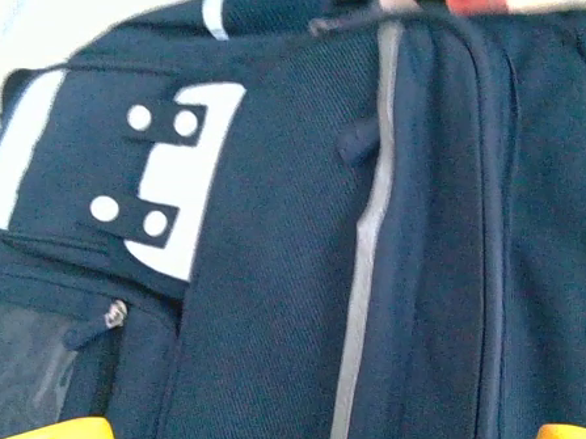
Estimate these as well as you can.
The z-distance from the camera to point <24, 95> is 35.6 centimetres.
Point <223, 191> appears at a camera distance of 25.8 centimetres.
The actual distance between point <546, 295> and point <24, 95> is close to 34.2 centimetres.
The z-distance from the camera to point <546, 295> is 16.0 centimetres.
distance from point <78, 349> to point <452, 24> is roughly 24.4 centimetres
Out of point <452, 24> and point <254, 286>, closest to the camera is point <452, 24>.
Seen from the camera, point <78, 349> lies at a depth of 28.3 centimetres.
